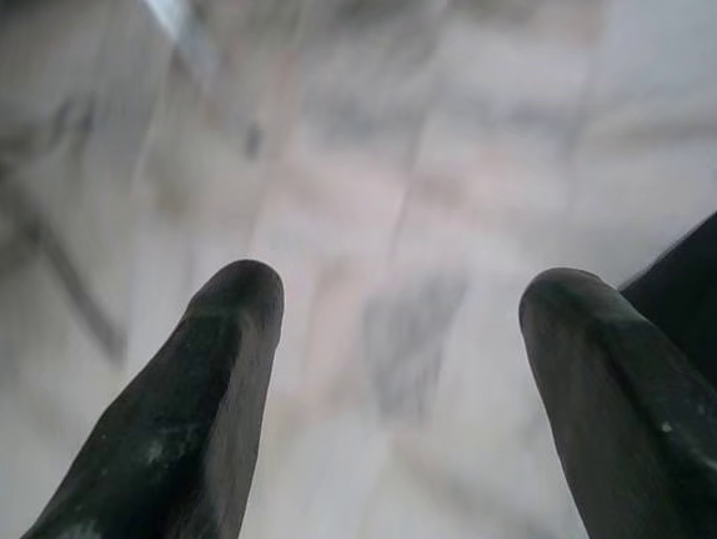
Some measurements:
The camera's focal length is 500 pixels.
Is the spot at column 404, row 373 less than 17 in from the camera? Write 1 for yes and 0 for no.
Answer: 0
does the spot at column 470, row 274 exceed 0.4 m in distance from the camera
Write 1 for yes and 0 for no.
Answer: 1
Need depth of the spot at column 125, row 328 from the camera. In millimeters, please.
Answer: Around 882 mm.
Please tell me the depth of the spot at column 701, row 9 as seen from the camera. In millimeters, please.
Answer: Around 914 mm.
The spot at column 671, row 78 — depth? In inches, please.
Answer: Around 34.5 in.
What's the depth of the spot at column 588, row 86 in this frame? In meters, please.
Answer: Around 0.896 m.
